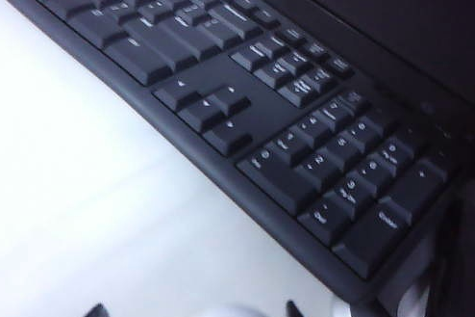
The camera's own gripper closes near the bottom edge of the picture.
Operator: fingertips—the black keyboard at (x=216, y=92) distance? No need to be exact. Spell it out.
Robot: fifteen centimetres
